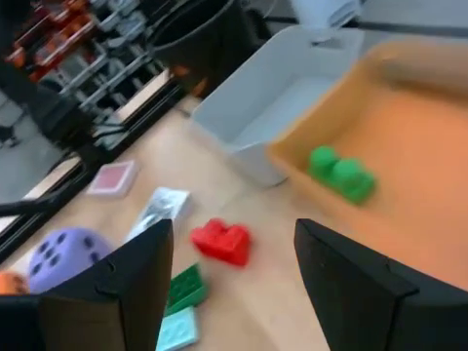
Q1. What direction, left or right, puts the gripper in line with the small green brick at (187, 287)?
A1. Left.

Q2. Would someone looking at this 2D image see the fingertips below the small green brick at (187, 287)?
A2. No.

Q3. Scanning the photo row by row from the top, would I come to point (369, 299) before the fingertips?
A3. No.

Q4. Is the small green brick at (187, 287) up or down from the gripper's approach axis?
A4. Down.

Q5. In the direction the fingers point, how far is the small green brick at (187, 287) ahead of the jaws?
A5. 0.173 metres.

